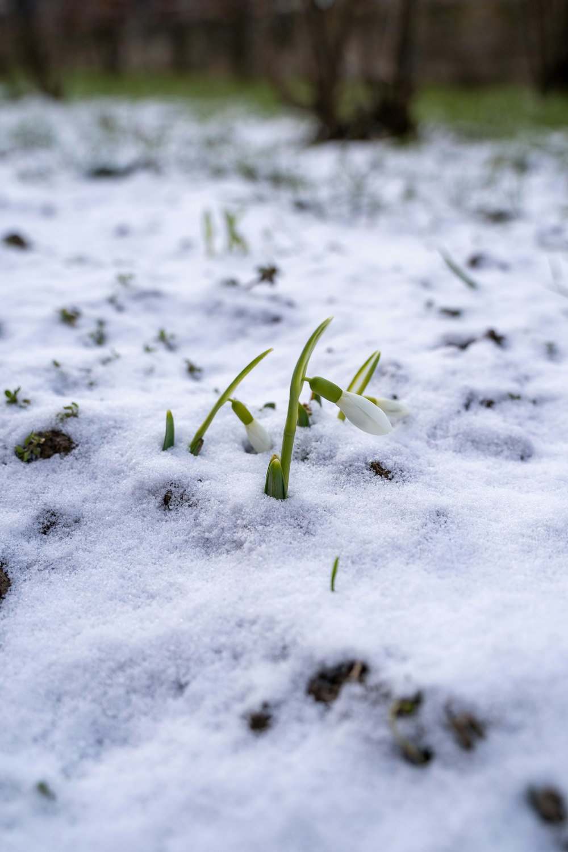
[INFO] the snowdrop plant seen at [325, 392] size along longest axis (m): 0.068
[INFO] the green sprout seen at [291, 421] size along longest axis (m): 0.072
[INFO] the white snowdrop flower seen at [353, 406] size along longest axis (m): 0.038
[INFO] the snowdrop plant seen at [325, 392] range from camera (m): 0.289
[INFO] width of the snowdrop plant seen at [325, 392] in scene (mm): 40
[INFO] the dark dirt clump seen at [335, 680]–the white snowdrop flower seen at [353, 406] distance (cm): 10.1
